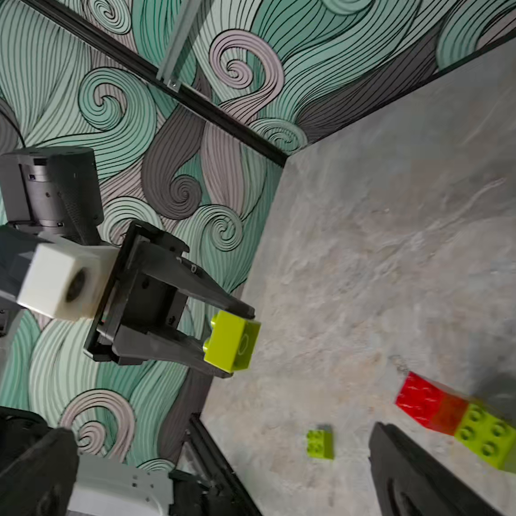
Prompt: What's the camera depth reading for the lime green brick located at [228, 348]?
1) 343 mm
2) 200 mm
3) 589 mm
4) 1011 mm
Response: 2

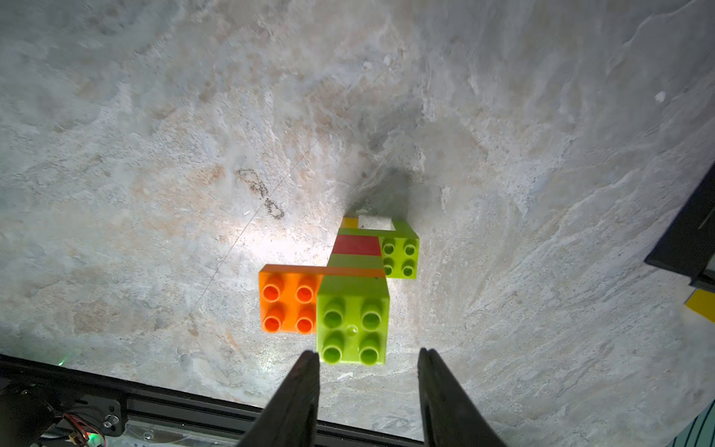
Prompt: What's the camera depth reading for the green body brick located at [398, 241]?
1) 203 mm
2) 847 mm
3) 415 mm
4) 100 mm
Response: 1

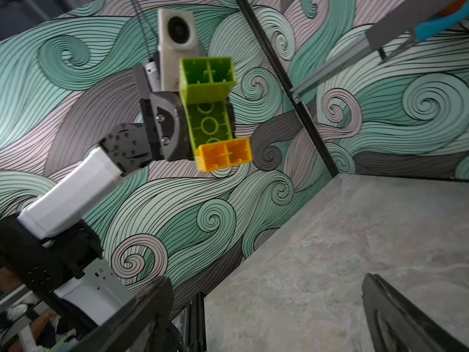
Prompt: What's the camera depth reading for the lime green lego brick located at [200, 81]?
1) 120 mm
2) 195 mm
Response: 1

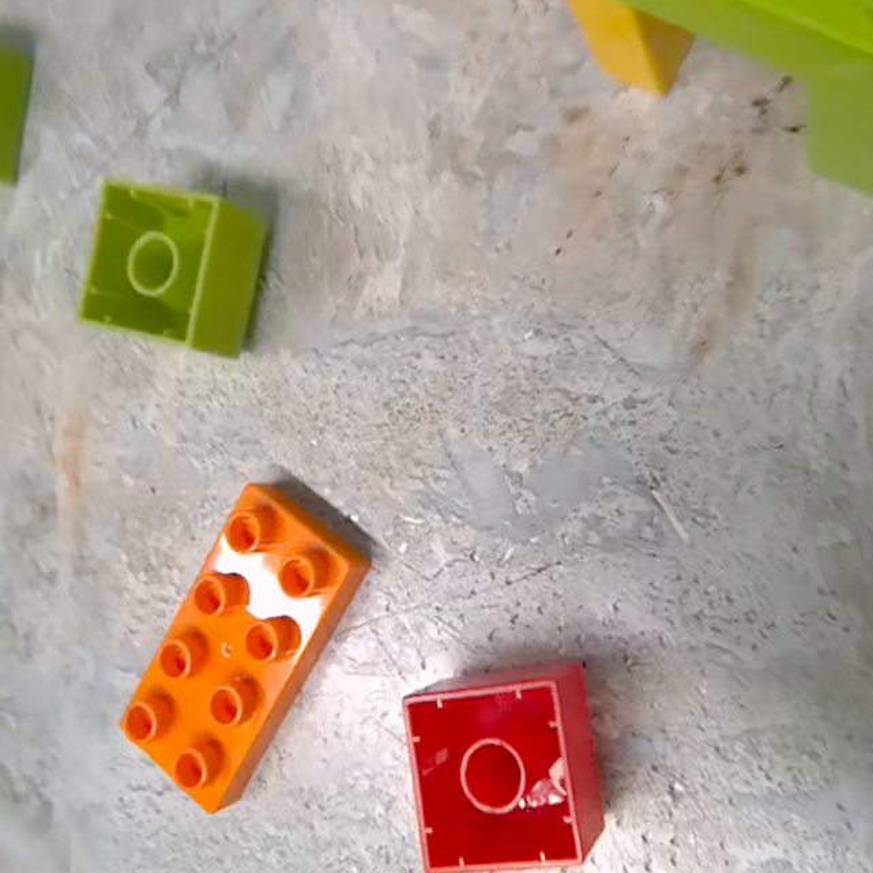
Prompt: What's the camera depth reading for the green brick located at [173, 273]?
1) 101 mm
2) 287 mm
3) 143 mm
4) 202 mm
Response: 4

